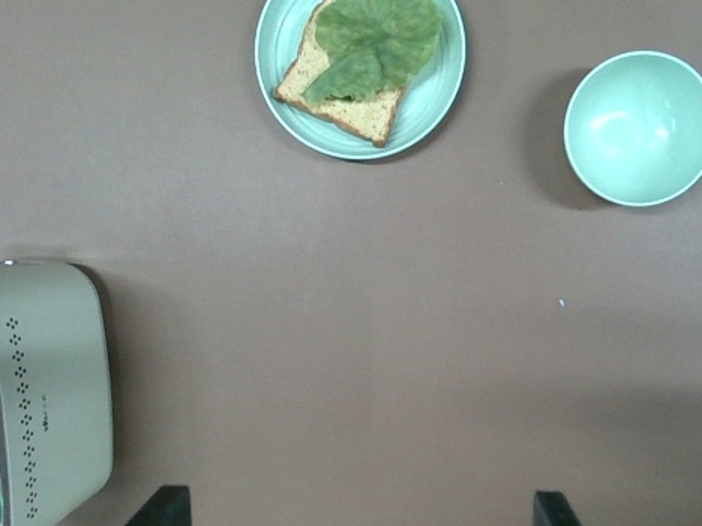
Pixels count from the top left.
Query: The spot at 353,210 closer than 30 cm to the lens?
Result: No.
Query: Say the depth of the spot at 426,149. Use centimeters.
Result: Approx. 57.6 cm.
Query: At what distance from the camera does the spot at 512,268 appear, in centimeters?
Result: Approx. 57.0 cm.
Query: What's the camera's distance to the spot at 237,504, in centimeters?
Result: Approx. 61.4 cm.
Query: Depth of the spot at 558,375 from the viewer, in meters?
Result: Approx. 0.567 m.
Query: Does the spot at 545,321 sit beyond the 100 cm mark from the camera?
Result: No.
